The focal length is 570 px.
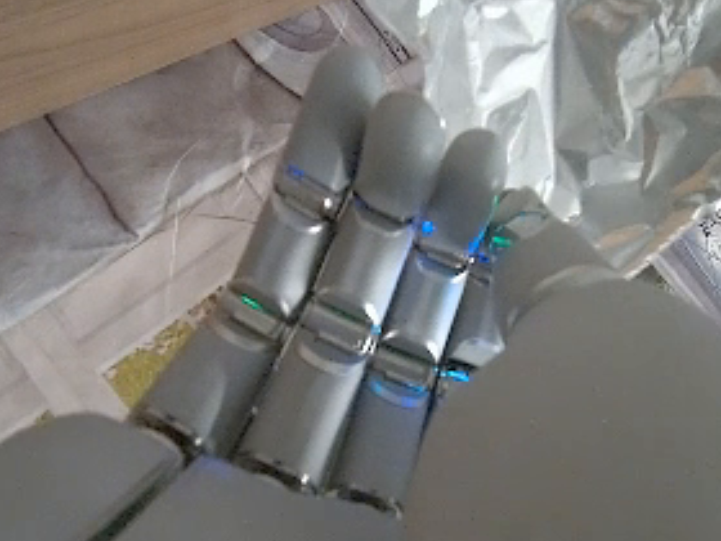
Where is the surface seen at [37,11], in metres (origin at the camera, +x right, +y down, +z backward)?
(-0.189, -0.137, -0.379)

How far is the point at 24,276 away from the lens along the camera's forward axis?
43.2 cm

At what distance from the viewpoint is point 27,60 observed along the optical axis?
0.409 metres

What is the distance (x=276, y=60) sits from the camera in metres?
0.547

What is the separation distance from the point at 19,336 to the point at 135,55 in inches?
8.31

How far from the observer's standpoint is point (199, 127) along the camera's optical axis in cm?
50.0

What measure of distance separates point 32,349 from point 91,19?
21.0 cm

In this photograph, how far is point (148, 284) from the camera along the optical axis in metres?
0.452

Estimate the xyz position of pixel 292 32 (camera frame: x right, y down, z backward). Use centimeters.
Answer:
(-5.9, -19.5, -56.3)

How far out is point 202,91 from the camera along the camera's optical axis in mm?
515

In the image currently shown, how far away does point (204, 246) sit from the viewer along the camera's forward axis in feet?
1.531

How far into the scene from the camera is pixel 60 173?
18.01 inches

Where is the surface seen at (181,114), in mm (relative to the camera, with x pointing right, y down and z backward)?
(-144, -113, -501)

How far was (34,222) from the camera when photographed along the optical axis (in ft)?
1.456
